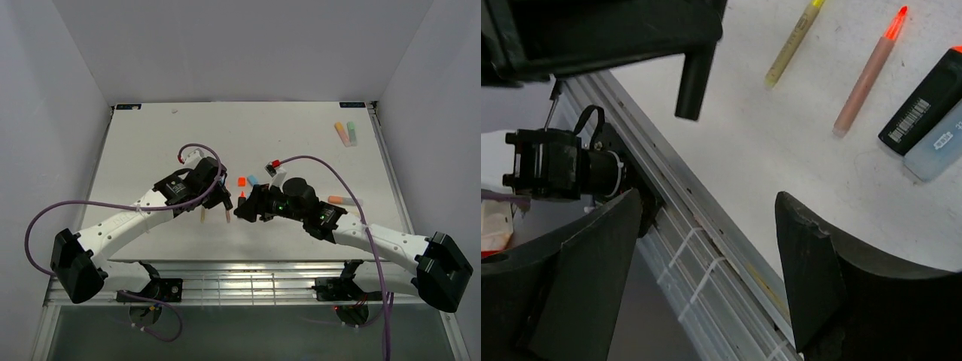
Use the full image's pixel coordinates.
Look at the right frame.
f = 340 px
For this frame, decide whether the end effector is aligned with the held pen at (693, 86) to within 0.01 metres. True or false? False
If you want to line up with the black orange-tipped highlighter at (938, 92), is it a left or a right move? Right, that's it.
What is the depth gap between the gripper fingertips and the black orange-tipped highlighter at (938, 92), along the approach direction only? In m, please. It's 0.10 metres.
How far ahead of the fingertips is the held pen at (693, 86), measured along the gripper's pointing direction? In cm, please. Estimated 4 centimetres.
